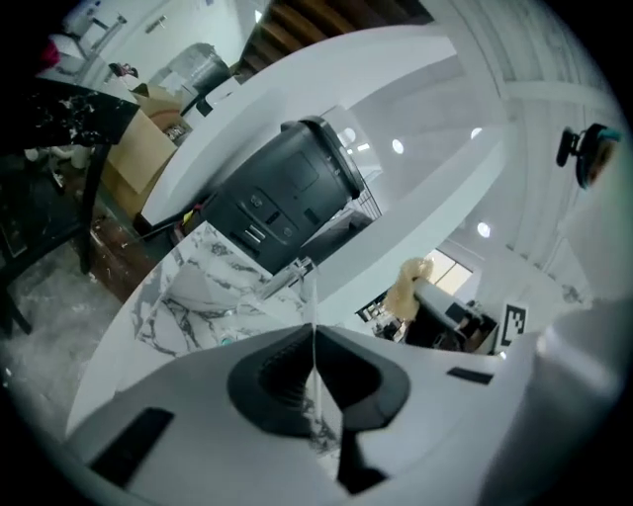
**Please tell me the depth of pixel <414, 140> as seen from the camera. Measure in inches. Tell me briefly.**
134.7 inches from the camera.

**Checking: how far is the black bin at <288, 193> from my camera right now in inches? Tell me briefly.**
26.8 inches, roughly.

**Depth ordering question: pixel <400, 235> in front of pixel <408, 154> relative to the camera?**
Yes

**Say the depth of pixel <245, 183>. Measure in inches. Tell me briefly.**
Roughly 24.2 inches.

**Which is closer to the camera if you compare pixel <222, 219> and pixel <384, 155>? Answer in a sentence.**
Pretty sure it's pixel <222, 219>.

